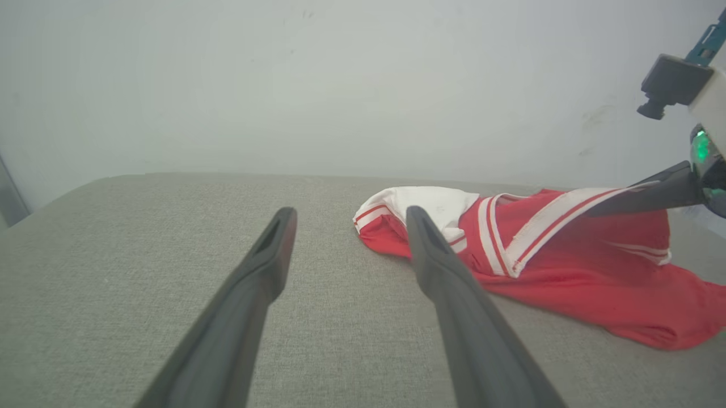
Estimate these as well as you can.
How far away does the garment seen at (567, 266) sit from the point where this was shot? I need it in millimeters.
I'd say 261 millimeters.

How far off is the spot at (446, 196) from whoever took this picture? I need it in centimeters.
I'd estimate 30.7 centimeters.

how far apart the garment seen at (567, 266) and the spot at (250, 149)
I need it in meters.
Somewhere around 0.622 meters.

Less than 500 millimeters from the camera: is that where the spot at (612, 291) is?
Yep

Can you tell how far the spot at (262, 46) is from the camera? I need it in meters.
Close to 0.549 meters.

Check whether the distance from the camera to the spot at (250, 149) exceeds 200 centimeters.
Nope

